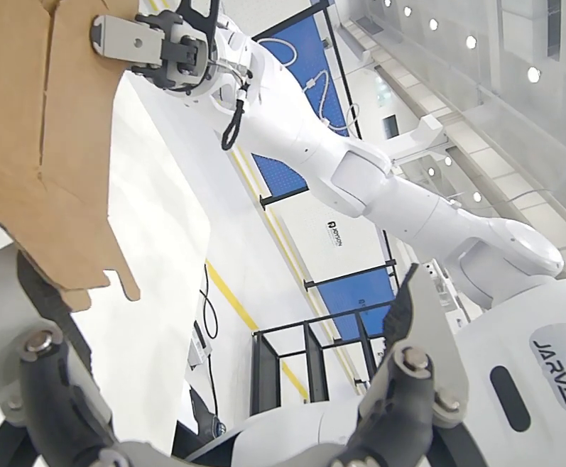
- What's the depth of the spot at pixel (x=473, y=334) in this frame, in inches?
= 17.7
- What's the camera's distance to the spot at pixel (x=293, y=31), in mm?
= 2775
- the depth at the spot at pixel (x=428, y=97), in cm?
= 597.1
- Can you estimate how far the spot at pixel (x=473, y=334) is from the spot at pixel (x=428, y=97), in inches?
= 250.8
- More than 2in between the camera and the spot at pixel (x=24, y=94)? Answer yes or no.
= Yes
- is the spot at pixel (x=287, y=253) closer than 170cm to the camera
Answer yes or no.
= No
